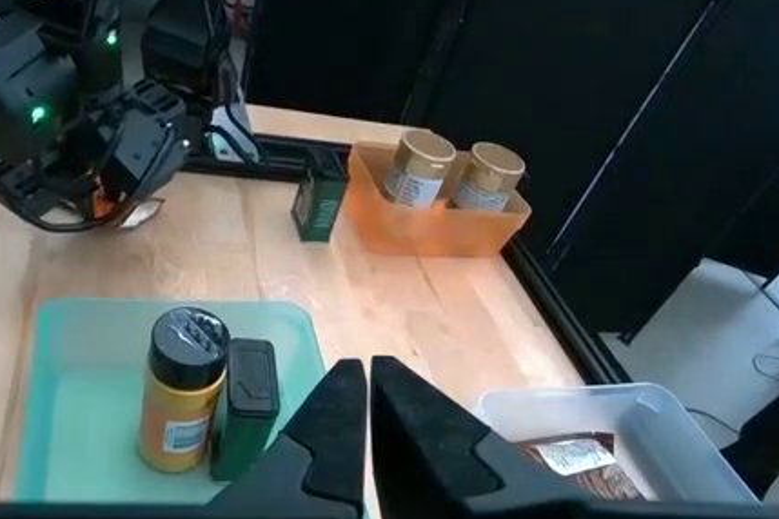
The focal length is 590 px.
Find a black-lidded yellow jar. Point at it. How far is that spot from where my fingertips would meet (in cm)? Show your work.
Where the fingertips would meet: at (360, 379), depth ≈ 10.9 cm
Black-lidded yellow jar: at (187, 332), depth ≈ 33.4 cm
Ahead = object depth - fingertip depth = 33.4 - 10.9 = 22.5 cm
Right of the fingertips ≈ -7.6 cm
Down from the fingertips ≈ 1.2 cm
Straight-line distance = sqrt(ahead^2 + right^2 + down^2) = sqrt(22.5^2 + (-7.6)^2 + 1.2^2) = 23.8 cm
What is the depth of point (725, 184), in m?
1.55
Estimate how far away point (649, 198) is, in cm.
157.7
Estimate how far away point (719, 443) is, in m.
1.82
